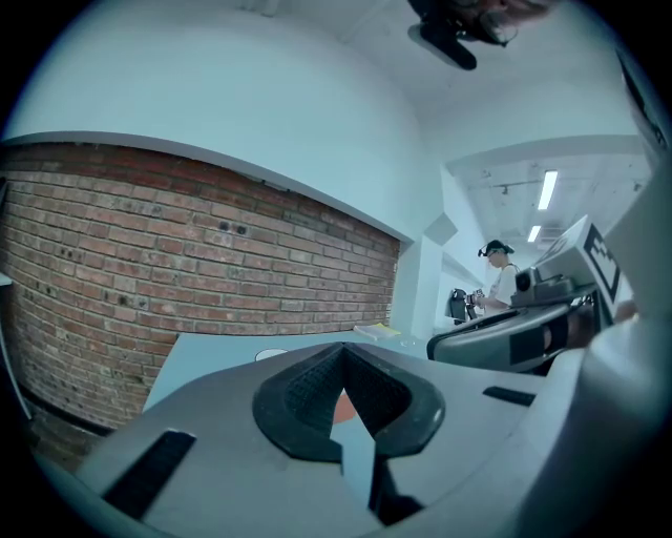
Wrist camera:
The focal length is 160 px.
Operator: Report the point-to-point distance between the spot at pixel (415, 229) and the spot at pixel (314, 154). In m, please. Roughly is fine. Use a full sentence.
Robot: Going straight from the spot at pixel (415, 229) to the spot at pixel (314, 154) covers 0.83 m.
Operator: The spot at pixel (330, 328) closer than 1.1 m to the lens? Reply YES or NO.
Robot: YES.
Operator: For my depth test, please say which of the spot at pixel (246, 176) and the spot at pixel (310, 315) is the farther object. Use a full sentence.
Robot: Of the spot at pixel (246, 176) and the spot at pixel (310, 315), the one with the larger depth is the spot at pixel (310, 315).
